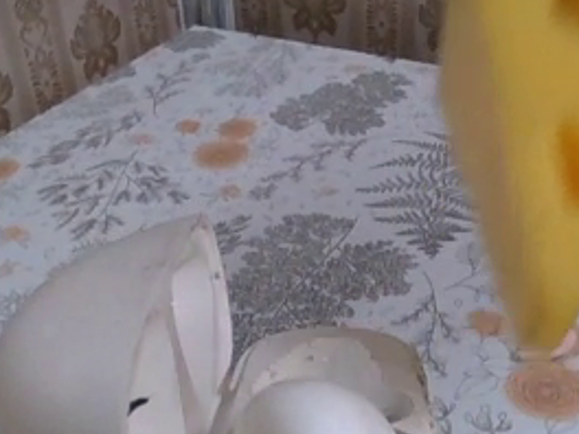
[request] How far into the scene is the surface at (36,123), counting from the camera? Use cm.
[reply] 68.3 centimetres
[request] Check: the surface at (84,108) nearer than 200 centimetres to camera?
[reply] yes
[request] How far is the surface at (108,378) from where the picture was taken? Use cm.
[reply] 6.1 centimetres
